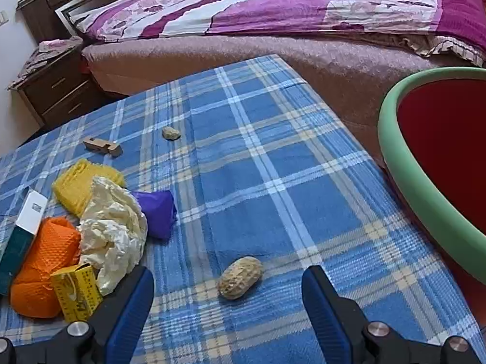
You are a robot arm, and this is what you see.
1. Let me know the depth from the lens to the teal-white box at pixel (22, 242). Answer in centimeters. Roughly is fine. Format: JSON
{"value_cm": 18}
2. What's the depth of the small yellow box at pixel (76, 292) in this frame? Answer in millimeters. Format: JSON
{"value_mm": 158}
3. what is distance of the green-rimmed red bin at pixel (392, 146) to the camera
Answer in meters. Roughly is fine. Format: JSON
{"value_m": 0.18}
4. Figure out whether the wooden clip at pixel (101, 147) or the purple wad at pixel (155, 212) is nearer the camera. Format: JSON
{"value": "purple wad"}
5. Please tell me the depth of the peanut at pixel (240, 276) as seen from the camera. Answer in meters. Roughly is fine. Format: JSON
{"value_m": 0.16}
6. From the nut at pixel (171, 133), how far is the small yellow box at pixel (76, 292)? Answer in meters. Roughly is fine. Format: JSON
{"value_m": 0.19}
